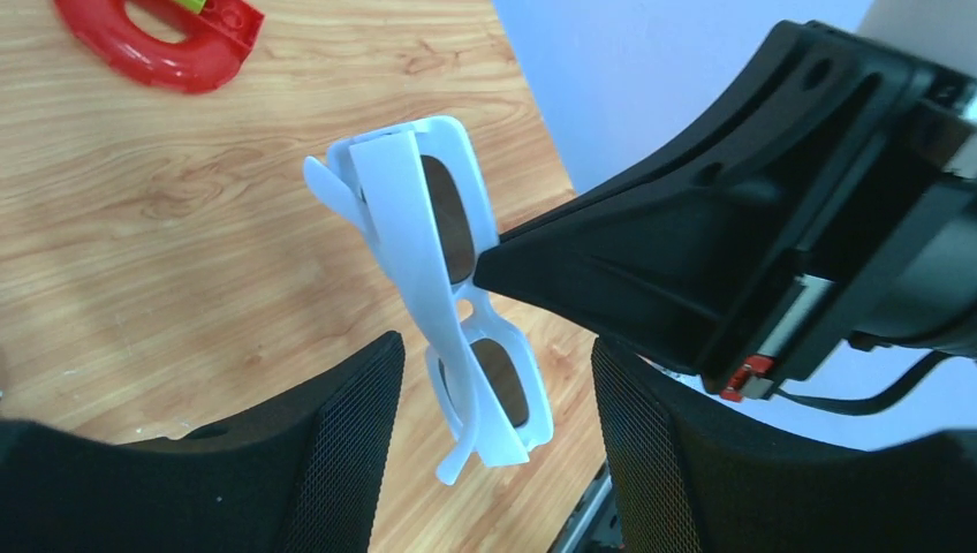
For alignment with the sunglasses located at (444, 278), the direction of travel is left.
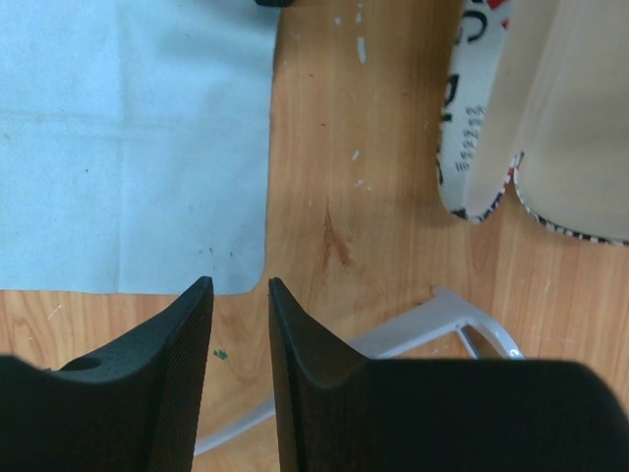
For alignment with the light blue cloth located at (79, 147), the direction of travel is left.
